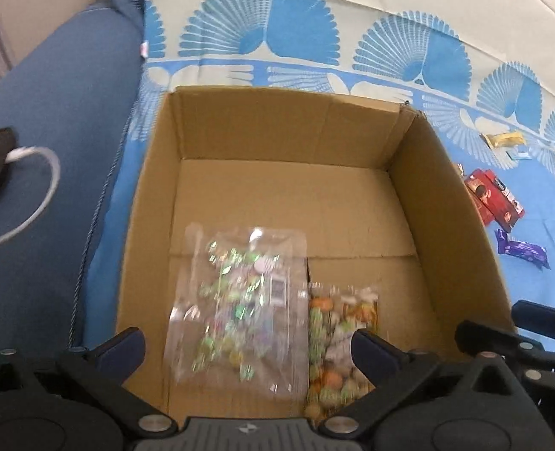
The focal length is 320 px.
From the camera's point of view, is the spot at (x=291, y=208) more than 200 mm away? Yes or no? yes
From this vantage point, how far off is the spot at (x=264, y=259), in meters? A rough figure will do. It's about 0.29 m away.
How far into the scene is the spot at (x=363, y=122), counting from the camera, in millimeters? Depth: 341 mm.
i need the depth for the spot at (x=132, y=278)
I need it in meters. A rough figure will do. The spot at (x=132, y=278) sits about 0.19 m away.
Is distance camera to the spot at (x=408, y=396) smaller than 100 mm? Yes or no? yes
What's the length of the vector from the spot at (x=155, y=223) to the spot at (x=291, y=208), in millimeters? 153 mm or so.
